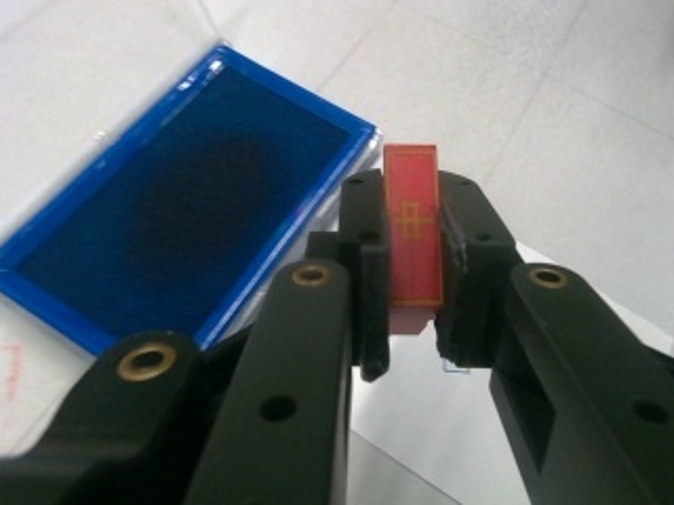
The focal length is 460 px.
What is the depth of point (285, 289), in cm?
7.5
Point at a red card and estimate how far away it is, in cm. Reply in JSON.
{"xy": [411, 160], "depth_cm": 10.7}
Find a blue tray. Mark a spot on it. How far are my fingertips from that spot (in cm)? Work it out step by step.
Where the fingertips would meet: at (393, 232), depth: about 10.8 cm
Blue tray: at (148, 251), depth: about 16.4 cm
Ahead = object depth - fingertip depth = 16.4 - 10.8 = 5.6 cm
Right of the fingertips: about -8.6 cm
Down from the fingertips: about 0.4 cm
Straight-line distance = sqrt(ahead^2 + right^2 + down^2) = sqrt(5.6^2 + (-8.6)^2 + 0.4^2) = 10.3 cm
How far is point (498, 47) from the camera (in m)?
0.248
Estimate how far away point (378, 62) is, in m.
0.233
